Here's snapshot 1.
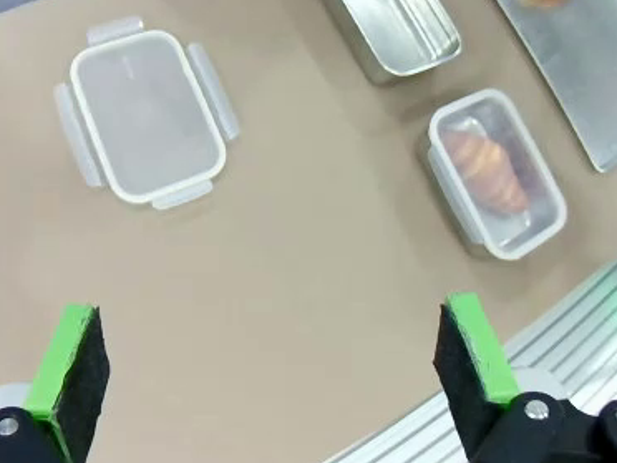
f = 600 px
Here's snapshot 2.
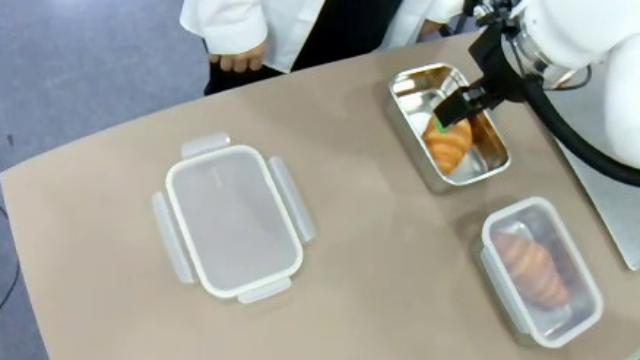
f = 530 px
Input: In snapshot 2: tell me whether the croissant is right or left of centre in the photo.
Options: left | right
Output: right
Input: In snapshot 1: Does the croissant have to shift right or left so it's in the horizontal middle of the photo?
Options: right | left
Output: left
